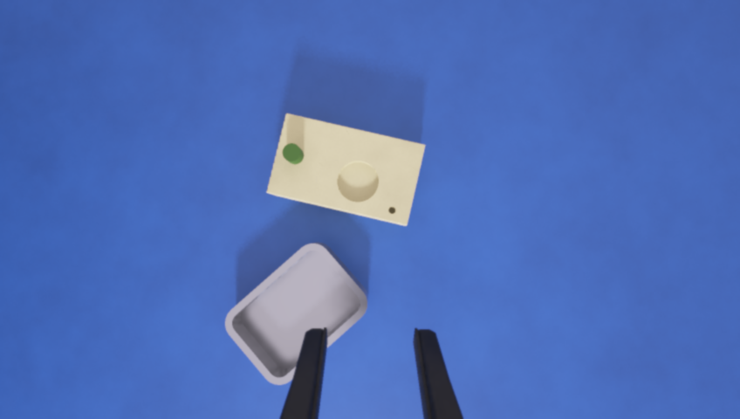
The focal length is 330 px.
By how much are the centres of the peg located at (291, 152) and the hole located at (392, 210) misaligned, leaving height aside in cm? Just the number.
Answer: 7.9
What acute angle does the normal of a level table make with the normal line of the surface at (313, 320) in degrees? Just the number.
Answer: 0
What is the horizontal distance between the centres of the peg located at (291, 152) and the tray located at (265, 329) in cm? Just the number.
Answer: 11.2
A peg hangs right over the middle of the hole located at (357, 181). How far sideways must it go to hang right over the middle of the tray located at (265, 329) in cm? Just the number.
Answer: 10.3
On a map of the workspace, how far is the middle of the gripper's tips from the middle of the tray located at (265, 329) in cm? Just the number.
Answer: 6.1
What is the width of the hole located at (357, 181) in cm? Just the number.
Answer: 2.9
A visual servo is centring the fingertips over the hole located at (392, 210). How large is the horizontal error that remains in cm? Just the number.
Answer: 4.7
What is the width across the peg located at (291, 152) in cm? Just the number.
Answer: 1.3
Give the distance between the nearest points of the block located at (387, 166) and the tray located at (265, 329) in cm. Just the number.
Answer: 2.7
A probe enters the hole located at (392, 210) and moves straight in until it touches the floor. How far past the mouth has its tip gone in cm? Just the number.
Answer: 0.8
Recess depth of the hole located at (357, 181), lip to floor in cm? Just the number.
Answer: 0.5
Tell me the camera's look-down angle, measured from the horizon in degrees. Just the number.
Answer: 87
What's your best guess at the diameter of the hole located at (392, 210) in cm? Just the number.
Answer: 0.5
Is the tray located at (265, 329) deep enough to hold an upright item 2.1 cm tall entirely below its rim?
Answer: No
